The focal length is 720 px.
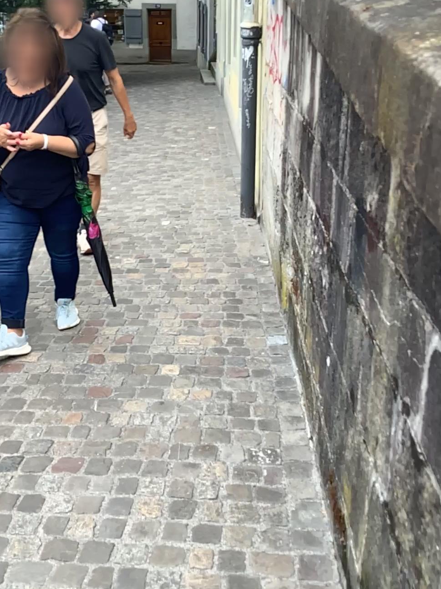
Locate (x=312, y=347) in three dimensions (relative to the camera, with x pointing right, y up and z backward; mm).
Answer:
(343, -198, -2713)

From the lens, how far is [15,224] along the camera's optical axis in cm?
314

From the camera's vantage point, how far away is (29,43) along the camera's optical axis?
114 inches

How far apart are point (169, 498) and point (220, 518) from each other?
19cm

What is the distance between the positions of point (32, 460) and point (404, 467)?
1.52 metres

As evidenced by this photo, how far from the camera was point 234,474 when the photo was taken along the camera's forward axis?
2389 mm

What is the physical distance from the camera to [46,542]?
2071 mm

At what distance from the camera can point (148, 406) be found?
9.22 feet

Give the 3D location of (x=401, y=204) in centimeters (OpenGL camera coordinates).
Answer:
(32, 16, -130)

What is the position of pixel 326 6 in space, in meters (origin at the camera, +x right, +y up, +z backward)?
(0.26, 0.72, -1.79)

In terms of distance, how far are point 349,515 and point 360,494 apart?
111mm

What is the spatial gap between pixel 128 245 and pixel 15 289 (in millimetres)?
1565

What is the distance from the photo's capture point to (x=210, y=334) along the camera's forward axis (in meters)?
3.43

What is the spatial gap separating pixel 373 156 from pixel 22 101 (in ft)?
6.10

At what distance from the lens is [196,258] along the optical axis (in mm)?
4473

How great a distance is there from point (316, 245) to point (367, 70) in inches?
52.2

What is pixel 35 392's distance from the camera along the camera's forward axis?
292cm

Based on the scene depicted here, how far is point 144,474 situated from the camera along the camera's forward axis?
7.84 ft
